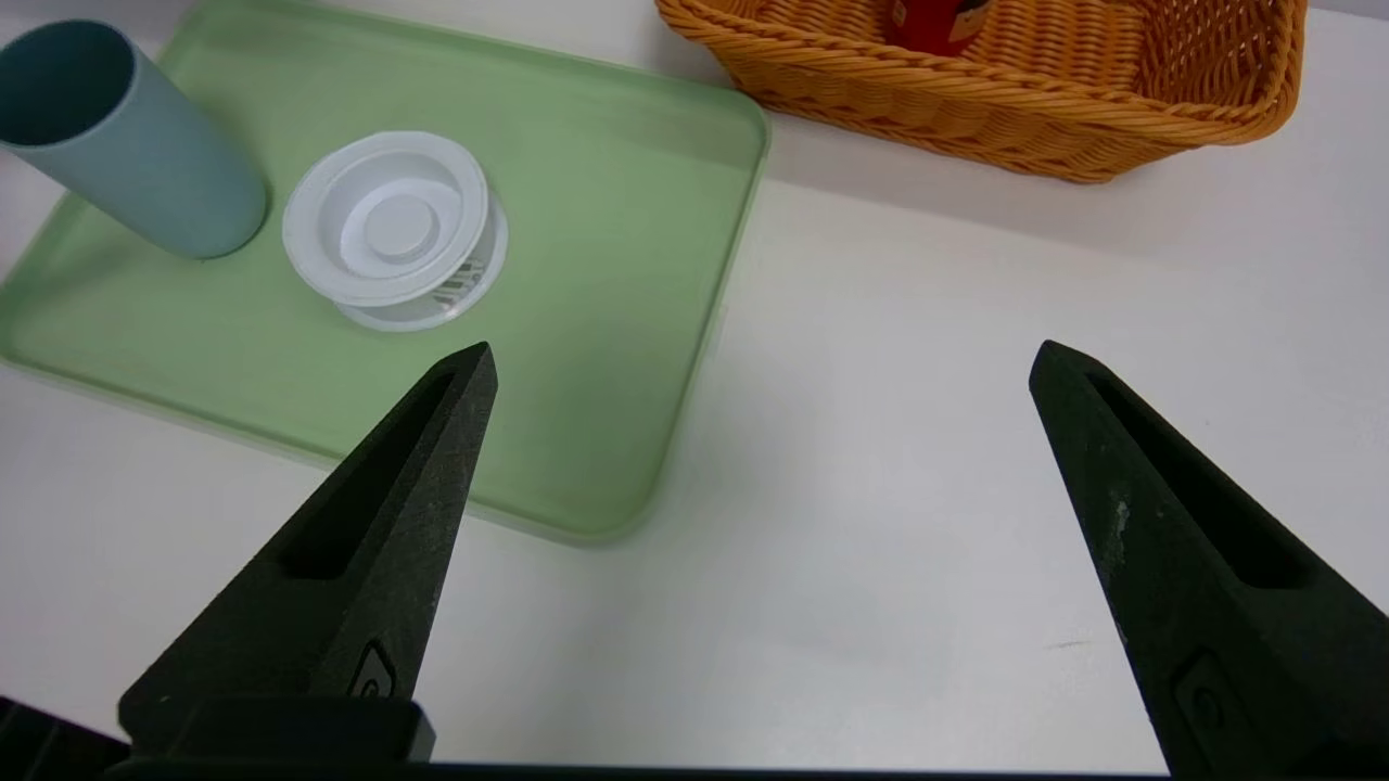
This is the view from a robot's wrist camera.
[request] How far is the green tray at (620, 150) from me, looking through this camera, in inches? Digits only.
[reply] 16.2
[request] Of the cup at (103, 126) and the white spool at (397, 234), which lies nearer to the camera?
[reply] cup
[request] Determine the physical width of the white spool at (397, 234). (Unit: inches) Digits only.
[reply] 4.0
